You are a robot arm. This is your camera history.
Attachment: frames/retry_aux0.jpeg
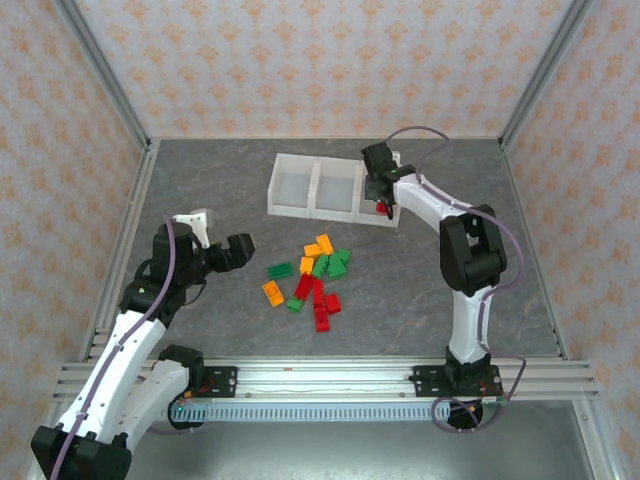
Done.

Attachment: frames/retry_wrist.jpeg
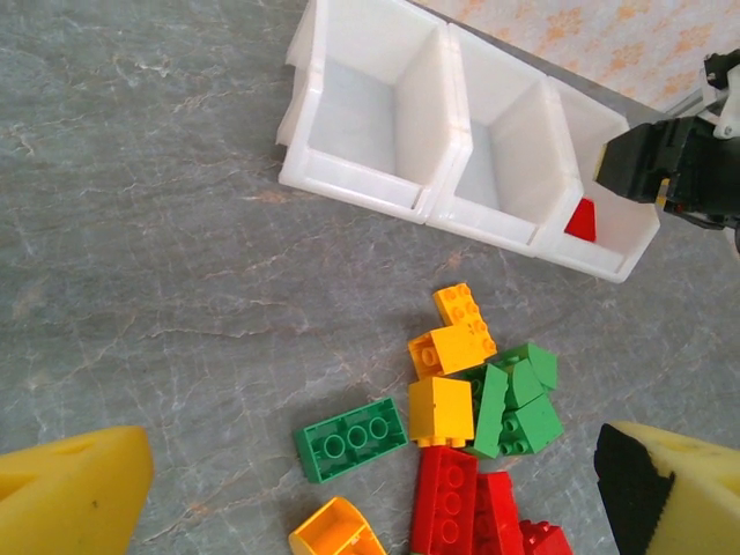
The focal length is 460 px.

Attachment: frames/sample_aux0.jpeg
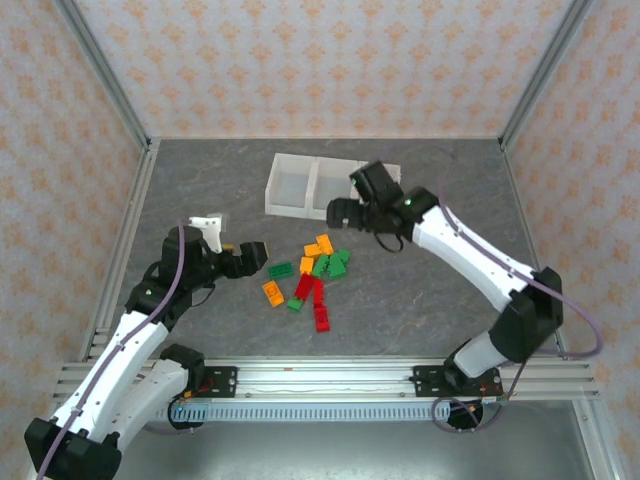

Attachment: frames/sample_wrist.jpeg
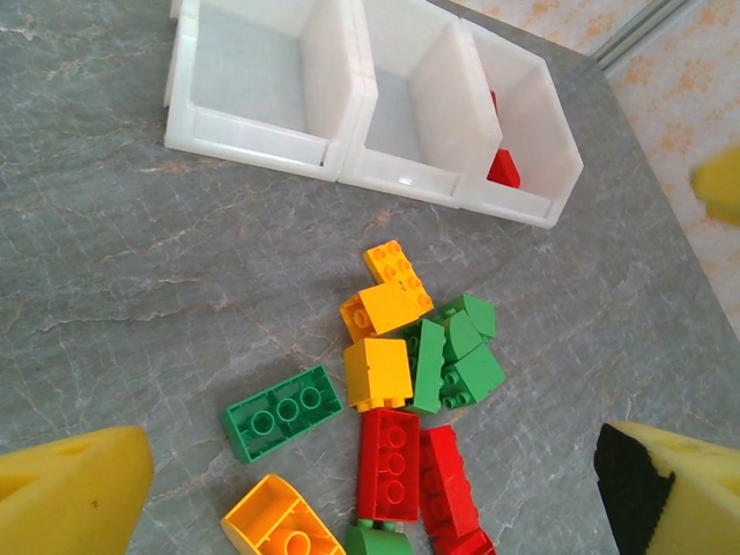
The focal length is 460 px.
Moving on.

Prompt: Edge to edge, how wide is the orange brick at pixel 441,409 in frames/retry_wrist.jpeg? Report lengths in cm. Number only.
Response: 4.2

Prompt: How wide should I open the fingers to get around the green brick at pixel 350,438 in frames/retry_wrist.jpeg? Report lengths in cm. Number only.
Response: 3.3

